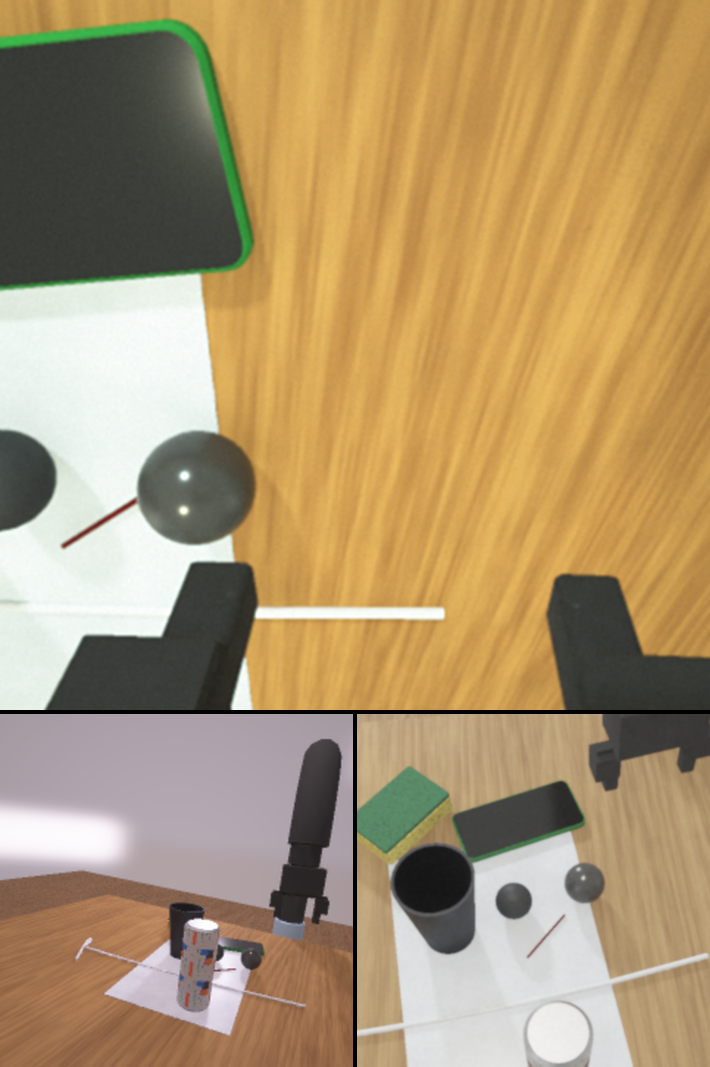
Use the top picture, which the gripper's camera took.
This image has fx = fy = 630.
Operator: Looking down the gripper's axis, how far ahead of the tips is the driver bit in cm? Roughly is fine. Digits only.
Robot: 10
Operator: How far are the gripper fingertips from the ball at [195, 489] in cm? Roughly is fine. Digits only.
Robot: 11
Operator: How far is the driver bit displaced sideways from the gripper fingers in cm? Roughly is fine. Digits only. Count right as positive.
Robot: -13
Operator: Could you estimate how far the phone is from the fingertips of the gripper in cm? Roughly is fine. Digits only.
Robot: 15
